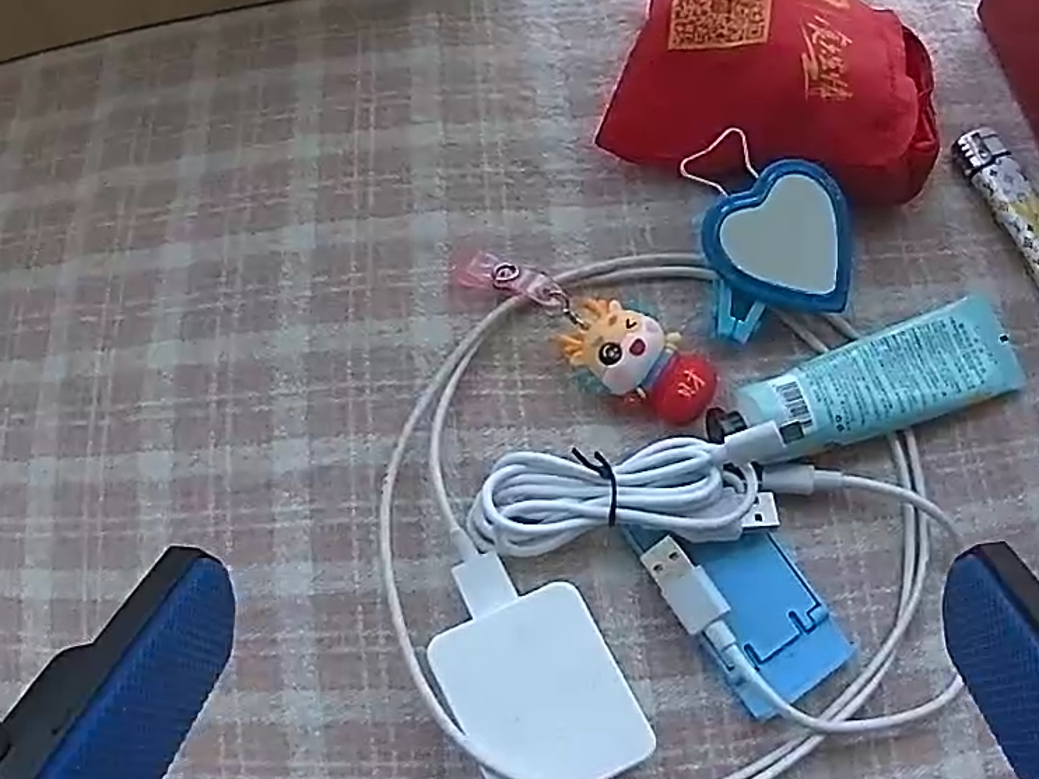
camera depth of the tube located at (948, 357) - 10 in.
